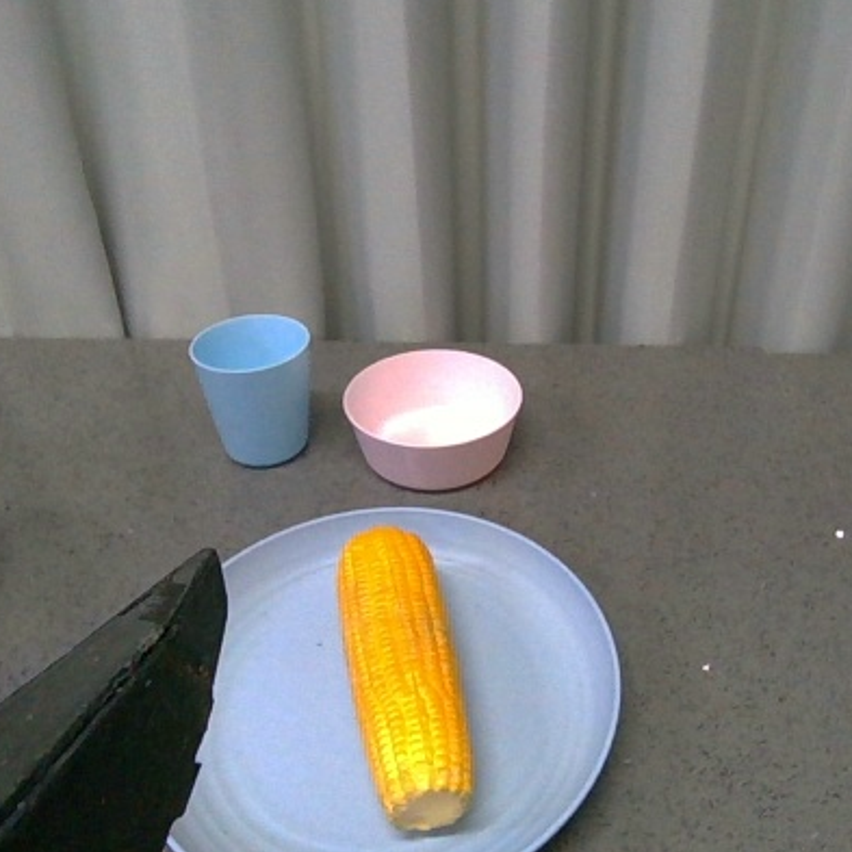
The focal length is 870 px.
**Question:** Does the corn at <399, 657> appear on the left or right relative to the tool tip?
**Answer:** Left, no doubt.

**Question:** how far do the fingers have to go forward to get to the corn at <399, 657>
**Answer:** Roughly 19.2 cm.

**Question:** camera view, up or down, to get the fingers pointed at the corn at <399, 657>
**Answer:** Down, in the image.

